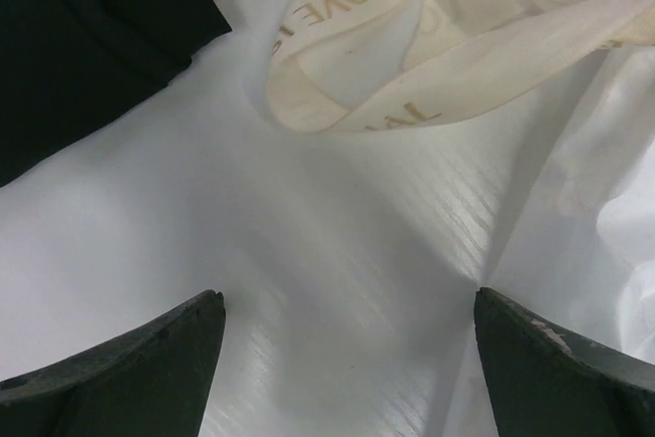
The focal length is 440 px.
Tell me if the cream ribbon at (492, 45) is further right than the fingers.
yes

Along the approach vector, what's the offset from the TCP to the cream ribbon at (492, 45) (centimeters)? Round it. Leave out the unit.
5

